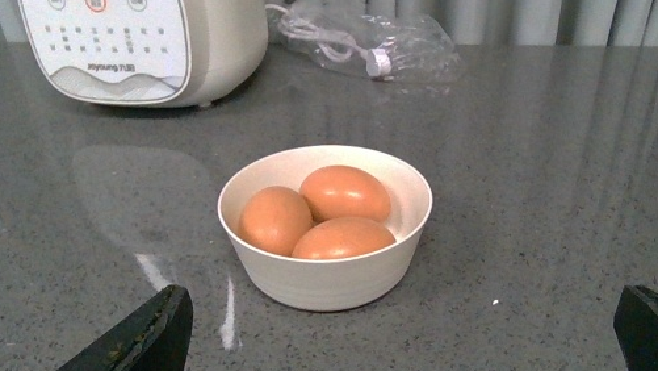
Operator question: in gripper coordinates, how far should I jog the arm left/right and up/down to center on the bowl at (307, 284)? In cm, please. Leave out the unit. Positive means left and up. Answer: (3.0, -10.3)
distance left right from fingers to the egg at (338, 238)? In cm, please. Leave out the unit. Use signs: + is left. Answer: 1.5
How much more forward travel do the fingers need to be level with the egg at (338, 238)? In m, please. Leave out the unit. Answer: 0.139
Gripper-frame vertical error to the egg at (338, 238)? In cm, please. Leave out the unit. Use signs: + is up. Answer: -8.7
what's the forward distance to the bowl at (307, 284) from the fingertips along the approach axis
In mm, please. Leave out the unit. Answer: 122
